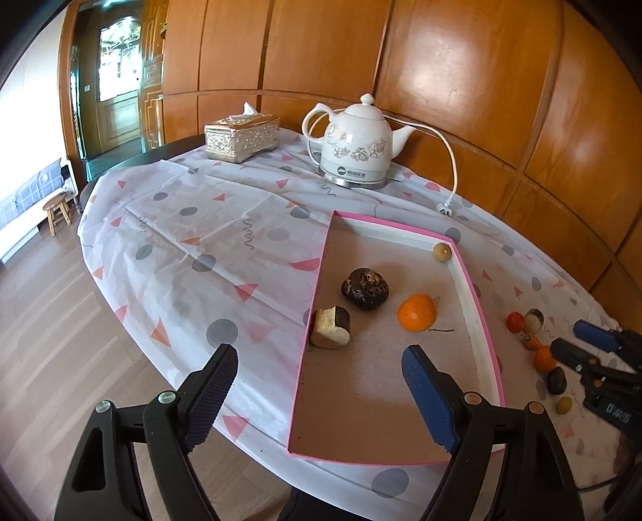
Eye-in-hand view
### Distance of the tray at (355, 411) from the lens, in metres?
Approx. 0.176 metres.

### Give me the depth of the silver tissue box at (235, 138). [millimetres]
Approx. 461 millimetres.

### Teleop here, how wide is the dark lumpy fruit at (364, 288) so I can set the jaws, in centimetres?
Approx. 4.4 centimetres.

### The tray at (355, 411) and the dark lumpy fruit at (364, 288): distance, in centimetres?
Approx. 11.7 centimetres.

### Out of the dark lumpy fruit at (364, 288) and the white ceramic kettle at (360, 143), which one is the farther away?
The white ceramic kettle.

